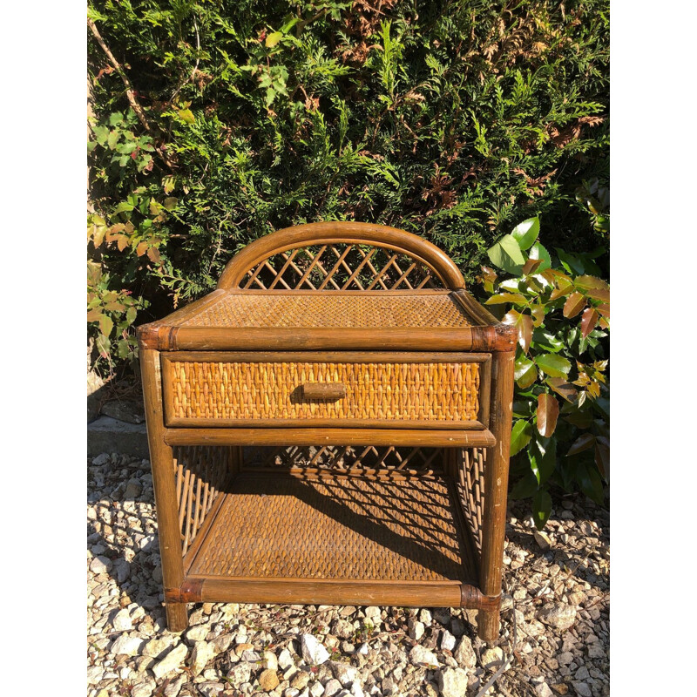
Tell me how far into the scene the spot at (497, 180) sits, measured from the camera. [inches] A rough figure will do. Leave out the unit. -> 43
Please tell me the depth of the lower shelf as seen from the camera. [inches] A rough figure will do. Leave out the unit. -> 37
Next: the shrub at (556, 363) or the spot at (190, 334), which is closer to the camera? -> spot at (190, 334)
If I'm looking through this camera, how far away is the cane webbing tabletop at (329, 309) (inches)? A rough figure will do. Leave out the unit. -> 35
Can you measure the shrub at (556, 363) to the lower shelf at (335, 540) (inches)? A rough figure will do. Leave out the unit. -> 17
Estimate depth: the spot at (583, 28). [inches] A rough figure will do. Leave out the unit. -> 40
So how far away from us is the spot at (244, 504) in this picture (inches)? A rough figure will do. Leave out the unit. -> 41
